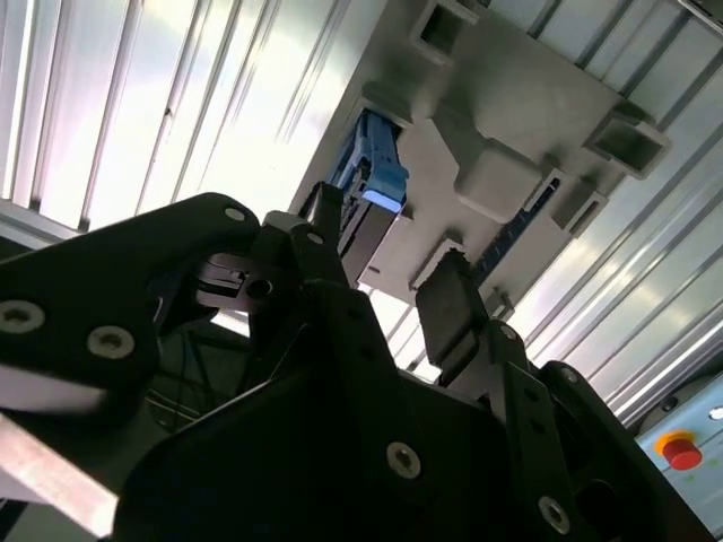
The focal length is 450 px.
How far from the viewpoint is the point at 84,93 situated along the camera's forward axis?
12.64 inches

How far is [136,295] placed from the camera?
72 mm

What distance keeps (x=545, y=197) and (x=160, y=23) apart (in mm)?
289

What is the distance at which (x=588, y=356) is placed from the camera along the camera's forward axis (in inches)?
16.86

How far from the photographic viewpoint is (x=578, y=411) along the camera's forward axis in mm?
106

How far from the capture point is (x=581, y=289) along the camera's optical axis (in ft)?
1.285

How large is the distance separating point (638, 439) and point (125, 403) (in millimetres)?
507

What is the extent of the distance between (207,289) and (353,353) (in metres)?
0.040

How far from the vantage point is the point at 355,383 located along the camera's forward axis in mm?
73

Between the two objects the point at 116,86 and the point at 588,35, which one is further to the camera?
the point at 116,86

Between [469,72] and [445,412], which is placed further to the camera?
[469,72]

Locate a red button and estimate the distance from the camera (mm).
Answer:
(681, 451), 412 mm

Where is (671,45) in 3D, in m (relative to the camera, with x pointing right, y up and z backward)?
(0.208, 0.149, -0.296)

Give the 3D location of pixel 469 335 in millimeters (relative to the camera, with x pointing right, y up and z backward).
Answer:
(30, -18, -123)

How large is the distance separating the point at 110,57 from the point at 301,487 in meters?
0.346

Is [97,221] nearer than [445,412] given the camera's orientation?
No

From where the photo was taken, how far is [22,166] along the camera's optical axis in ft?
1.147

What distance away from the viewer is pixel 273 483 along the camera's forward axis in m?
0.062
